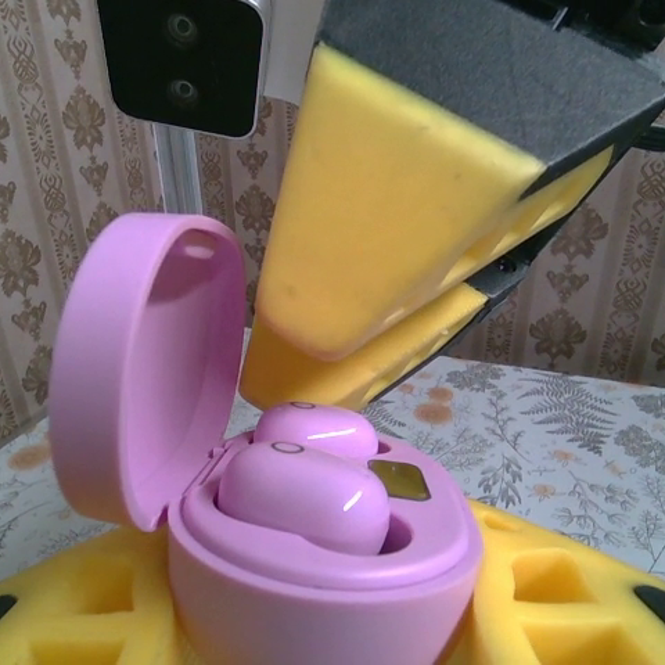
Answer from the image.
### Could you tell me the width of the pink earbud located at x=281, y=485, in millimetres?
Around 11mm.

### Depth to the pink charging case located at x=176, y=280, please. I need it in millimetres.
Around 82mm.

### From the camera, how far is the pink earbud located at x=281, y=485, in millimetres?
Around 65mm.

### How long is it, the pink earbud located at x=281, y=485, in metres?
Around 0.021m.

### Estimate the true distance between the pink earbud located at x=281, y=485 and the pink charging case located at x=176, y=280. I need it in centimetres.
Around 3.6cm.

